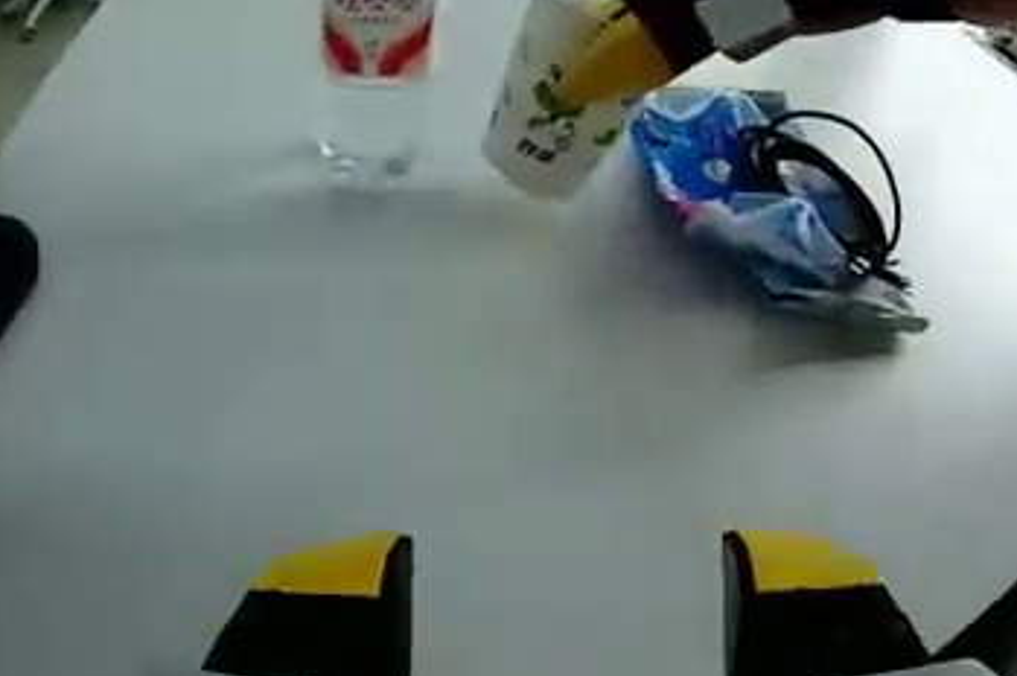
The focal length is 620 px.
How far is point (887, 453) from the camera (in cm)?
23.9
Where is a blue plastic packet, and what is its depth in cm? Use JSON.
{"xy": [779, 231], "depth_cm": 27.7}
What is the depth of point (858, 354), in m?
0.282
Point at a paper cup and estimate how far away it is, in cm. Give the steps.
Pixel: (540, 144)
Endpoints: (502, 79), (627, 120)
Size in pixels = √((627 − 502)² + (120 − 79)²) = 132 px
Actual size ≈ 5.6 cm
Distance = focal length × actual size ÷ size in pixels = 620 × 5.6 ÷ 132 = 26.3 cm
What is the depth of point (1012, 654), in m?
0.171
